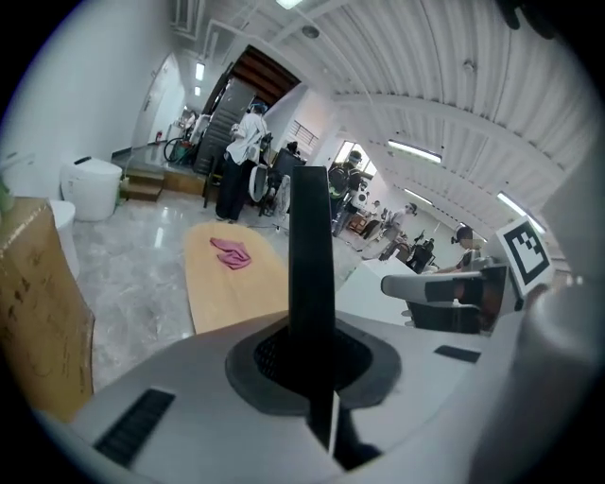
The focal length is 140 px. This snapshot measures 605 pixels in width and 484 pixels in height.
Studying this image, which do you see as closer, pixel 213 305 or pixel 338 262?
pixel 213 305

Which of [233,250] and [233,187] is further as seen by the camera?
[233,187]

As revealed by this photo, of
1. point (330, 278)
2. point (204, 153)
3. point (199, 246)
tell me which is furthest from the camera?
point (204, 153)

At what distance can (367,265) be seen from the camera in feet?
3.541

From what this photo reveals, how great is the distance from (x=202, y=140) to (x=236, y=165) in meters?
1.136

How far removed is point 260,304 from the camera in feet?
1.614

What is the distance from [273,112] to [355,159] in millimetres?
2584

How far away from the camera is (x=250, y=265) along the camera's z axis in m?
0.653

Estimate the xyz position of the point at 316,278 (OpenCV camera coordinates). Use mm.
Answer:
(5, 19, 66)

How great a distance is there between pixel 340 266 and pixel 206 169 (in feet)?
9.190

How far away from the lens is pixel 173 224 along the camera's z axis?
3.844 ft

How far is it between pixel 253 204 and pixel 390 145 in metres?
3.225

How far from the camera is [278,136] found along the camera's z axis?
2.464 m

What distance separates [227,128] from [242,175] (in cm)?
117.8

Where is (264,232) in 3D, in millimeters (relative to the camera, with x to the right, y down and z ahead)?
(-584, -103, 2020)

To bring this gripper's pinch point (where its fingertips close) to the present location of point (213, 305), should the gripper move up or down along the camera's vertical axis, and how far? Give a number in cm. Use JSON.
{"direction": "down", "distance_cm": 16.3}

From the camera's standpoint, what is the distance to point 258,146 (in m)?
1.397

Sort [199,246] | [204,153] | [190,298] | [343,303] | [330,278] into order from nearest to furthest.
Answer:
[330,278], [190,298], [199,246], [343,303], [204,153]

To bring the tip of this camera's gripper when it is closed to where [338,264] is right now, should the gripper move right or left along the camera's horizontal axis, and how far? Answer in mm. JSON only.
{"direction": "right", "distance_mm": 558}

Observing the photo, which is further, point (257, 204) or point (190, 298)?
point (257, 204)

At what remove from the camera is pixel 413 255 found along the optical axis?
281.7cm

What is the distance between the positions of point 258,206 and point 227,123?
160.8cm

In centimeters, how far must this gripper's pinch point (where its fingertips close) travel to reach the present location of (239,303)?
45.2

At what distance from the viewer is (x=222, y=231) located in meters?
0.766

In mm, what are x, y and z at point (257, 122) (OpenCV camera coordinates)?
(-534, -1329, 1313)

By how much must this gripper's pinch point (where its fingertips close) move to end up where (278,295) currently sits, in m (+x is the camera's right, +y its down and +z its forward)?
(-0.119, 0.185, 0.465)

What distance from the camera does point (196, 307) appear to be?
35.5 centimetres
